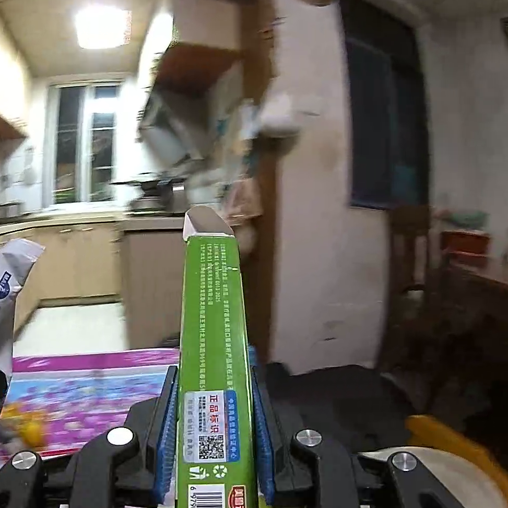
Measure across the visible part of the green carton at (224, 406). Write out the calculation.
Actual size ≈ 2.6 cm
Opposite edges: (177, 406), (252, 406)
Size in the image = 252 − 177 = 75 px
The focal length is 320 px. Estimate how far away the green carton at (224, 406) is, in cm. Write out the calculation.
Depth = focal length × actual size ÷ size in the image = 320 × 2.6 ÷ 75 = 11.1 cm
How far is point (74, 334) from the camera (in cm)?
213.6
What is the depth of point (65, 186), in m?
2.98
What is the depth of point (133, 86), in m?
2.82
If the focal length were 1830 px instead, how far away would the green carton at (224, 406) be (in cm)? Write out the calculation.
Depth = focal length × actual size ÷ size in the image = 1830 × 2.6 ÷ 75 = 63.4 cm
